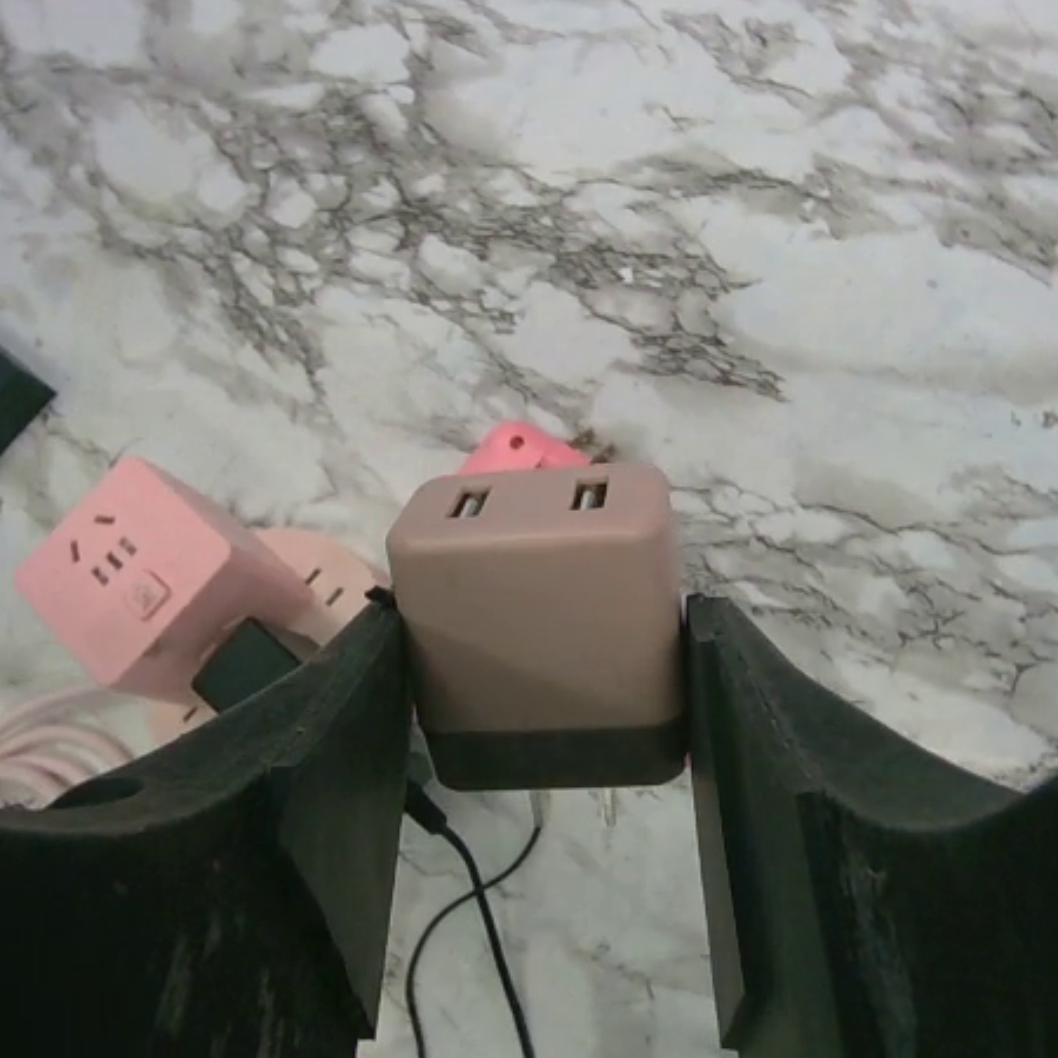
A point one quarter of the way from the pink socket block at 139,581 toward the beige charger plug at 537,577 lies on which side of the pink socket block at 139,581, left or right? Return JSON.

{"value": "right"}

If tape were laid horizontally from the left edge of the picture, which would it reach using less tape, the beige charger plug or the pink socket block at 139,581? Return JSON.

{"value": "the pink socket block"}

Relative to the beige charger plug, does the pink socket block at 139,581 belong to the background or the foreground of the shot? Return JSON.

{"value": "the background"}

